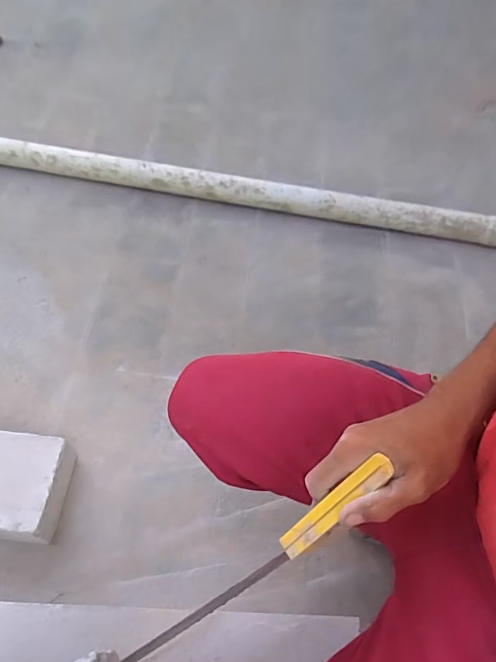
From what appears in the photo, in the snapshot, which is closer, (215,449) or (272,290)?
(215,449)

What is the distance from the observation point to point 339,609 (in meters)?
0.64

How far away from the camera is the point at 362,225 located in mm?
1136

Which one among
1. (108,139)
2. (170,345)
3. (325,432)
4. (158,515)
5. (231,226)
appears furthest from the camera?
(108,139)

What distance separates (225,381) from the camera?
531 millimetres

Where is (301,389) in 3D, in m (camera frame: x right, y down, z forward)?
(0.060, 0.070, 0.519)

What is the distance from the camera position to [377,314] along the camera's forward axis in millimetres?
976

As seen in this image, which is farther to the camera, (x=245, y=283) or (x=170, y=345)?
(x=245, y=283)

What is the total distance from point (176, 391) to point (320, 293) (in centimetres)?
54.8

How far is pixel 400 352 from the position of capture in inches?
35.47

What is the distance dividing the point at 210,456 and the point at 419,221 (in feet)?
2.63

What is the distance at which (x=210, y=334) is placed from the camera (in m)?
0.95

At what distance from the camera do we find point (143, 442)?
2.650 ft

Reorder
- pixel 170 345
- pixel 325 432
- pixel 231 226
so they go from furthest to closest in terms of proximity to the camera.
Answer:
pixel 231 226
pixel 170 345
pixel 325 432

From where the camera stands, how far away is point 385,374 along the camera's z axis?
1.722 feet

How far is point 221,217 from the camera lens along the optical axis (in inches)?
45.59

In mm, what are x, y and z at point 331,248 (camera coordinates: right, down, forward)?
(189, -167, 1104)

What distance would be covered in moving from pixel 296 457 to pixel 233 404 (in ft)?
0.30

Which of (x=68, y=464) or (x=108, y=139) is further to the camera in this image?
(x=108, y=139)

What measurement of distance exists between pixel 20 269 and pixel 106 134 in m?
0.60

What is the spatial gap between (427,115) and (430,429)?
128.3 cm

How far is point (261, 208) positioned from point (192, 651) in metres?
0.95

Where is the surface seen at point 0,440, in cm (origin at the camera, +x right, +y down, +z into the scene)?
(-38.9, 17.8, 72.4)
